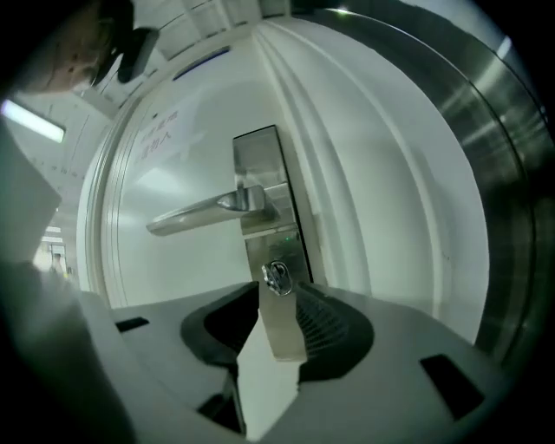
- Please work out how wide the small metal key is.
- About 1.1 inches, judging by the image.
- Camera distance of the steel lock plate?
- The camera is 6.3 inches from the steel lock plate.
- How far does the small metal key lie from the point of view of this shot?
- Roughly 5.3 inches from the viewpoint.
